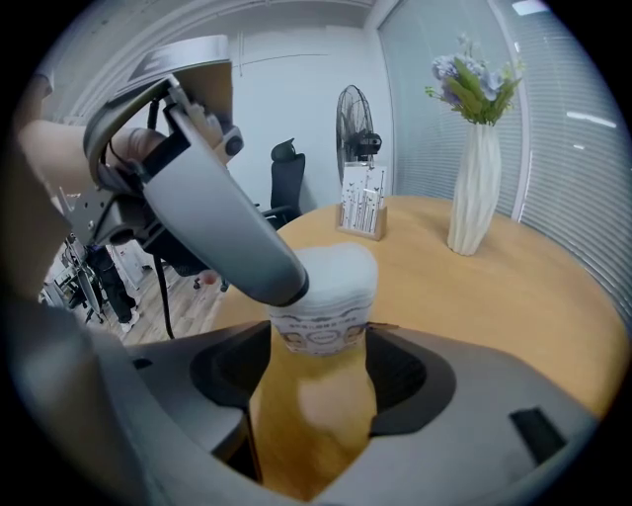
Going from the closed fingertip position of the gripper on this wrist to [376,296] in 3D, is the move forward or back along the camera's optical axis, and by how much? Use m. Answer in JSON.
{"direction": "forward", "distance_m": 0.052}

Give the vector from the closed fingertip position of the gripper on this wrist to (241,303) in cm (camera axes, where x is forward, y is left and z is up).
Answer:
(6.1, 8.7, -1.5)

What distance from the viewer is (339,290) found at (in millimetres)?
77

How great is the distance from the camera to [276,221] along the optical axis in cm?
102.2

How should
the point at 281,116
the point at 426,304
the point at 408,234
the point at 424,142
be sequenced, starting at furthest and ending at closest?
the point at 281,116, the point at 424,142, the point at 408,234, the point at 426,304

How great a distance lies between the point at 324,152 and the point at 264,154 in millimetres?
603

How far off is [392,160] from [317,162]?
0.750m

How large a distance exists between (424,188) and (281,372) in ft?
4.374

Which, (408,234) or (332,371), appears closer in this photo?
(332,371)

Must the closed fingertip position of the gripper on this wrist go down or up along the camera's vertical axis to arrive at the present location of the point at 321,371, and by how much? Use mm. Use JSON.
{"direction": "down", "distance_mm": 47}

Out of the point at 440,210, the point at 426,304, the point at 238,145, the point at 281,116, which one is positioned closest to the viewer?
the point at 238,145

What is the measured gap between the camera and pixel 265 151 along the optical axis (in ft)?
4.215

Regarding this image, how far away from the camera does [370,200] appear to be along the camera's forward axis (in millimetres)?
266

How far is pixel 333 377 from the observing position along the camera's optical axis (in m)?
0.097

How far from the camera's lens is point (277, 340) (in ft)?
0.422

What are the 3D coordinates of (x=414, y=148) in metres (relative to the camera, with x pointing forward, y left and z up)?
(0.925, -0.776, 0.802)

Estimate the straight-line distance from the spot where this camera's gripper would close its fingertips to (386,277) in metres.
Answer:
0.126

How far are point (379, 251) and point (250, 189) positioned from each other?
5.271 feet

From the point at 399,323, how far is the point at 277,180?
4.737ft

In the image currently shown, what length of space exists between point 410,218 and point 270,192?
1.457 metres

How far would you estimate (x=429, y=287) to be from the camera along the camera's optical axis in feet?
0.514

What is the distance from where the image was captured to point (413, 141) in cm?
90.7

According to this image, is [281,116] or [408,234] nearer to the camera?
[408,234]

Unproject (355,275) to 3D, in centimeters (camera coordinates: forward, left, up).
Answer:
(7.8, -2.1, -1.4)

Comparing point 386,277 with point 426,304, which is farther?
point 386,277

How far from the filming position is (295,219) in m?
0.423

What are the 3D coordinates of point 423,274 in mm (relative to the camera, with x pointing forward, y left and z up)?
(177, -146, -34)
